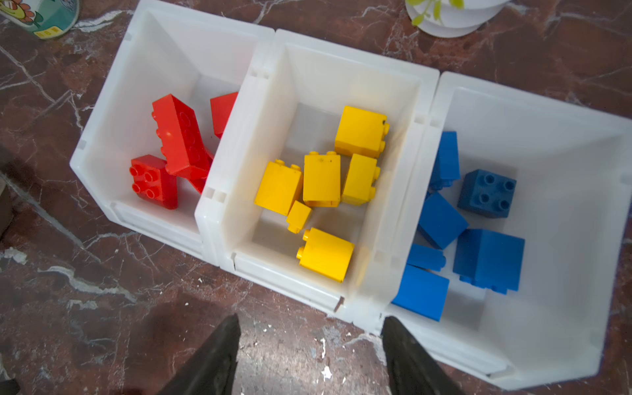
Prompt: Would a gripper entering from the right border of the photo reach the red lego at (x=154, y=185) sooner than one entering from the left border?
1. yes
2. no
Response: 2

Prompt: If a tracker's offset is estimated x minus true x (rightward positive), and it put the estimate on the yellow lego at (x=326, y=252) when the truth was the small blue studded plastic brick at (x=488, y=188), is the offset negative or positive?
1. negative
2. positive
Response: 1

Prompt: In this photo, which way should my eyes move to go from the yellow lego at (x=326, y=252) to the small blue studded plastic brick at (x=488, y=188), right or left?
1. left
2. right
Response: 2

